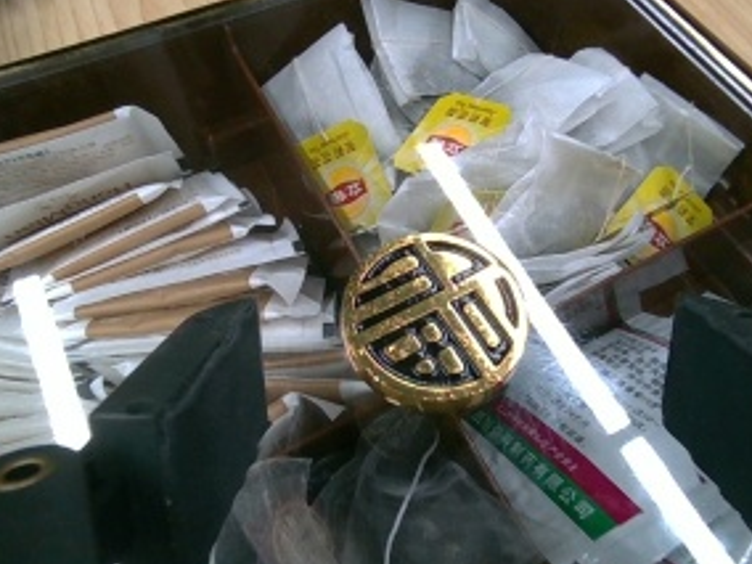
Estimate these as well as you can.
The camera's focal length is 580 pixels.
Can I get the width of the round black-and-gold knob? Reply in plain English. Maybe 0.033 metres.
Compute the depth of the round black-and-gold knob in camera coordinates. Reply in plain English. 0.103 metres from the camera.
